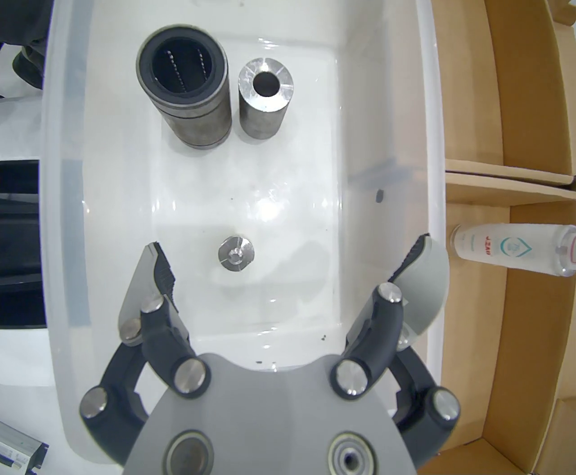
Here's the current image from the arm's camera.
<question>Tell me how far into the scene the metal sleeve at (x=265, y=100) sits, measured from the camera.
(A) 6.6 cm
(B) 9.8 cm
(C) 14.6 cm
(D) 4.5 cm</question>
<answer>C</answer>
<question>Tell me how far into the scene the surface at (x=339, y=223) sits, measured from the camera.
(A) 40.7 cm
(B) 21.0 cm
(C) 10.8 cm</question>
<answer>B</answer>
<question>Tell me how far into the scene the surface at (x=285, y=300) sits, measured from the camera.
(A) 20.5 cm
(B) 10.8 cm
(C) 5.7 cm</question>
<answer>A</answer>
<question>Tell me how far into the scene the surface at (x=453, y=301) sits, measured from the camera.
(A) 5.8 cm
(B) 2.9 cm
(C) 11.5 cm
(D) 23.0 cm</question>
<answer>D</answer>
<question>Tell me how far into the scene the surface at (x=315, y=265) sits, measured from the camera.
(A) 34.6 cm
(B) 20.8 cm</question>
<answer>B</answer>
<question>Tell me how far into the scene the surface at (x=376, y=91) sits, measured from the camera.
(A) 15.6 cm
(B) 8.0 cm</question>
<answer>A</answer>
